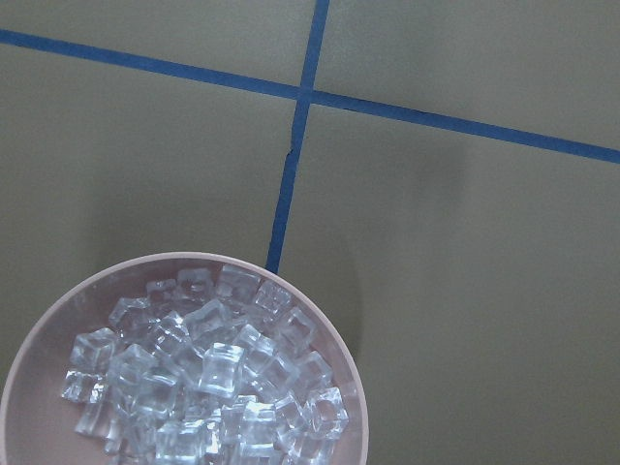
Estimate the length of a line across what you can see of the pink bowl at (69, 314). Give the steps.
True size ≈ 18.4 cm
Edge pixels: (15, 358), (352, 358)
Size in the image = 352 − 15 = 337 px
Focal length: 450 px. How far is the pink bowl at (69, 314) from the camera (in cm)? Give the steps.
Depth = focal length × true size ÷ size in the image = 450 × 18.4 ÷ 337 = 24.6 cm
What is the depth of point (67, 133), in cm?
33.5
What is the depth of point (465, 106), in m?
0.344
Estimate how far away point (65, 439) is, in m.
0.287
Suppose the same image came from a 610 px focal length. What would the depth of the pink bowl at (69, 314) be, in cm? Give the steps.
Depth = focal length × true size ÷ size in the image = 610 × 18.4 ÷ 337 = 33.3 cm
